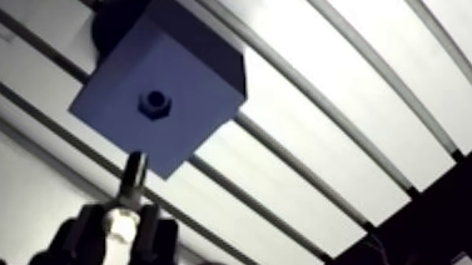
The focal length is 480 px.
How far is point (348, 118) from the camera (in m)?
0.343
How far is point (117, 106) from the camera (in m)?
0.269
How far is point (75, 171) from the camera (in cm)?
38.5
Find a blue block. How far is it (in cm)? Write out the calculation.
Location: (162, 94)
Edge pixels: (111, 141), (200, 23)
Span in pixels = sqrt((200 - 111)^2 + (141 - 23)^2) = 148 px
True span ≈ 9.1 cm
Distance = focal length * true span / span in pixels = 480 * 9.1 / 148 = 29.5 cm
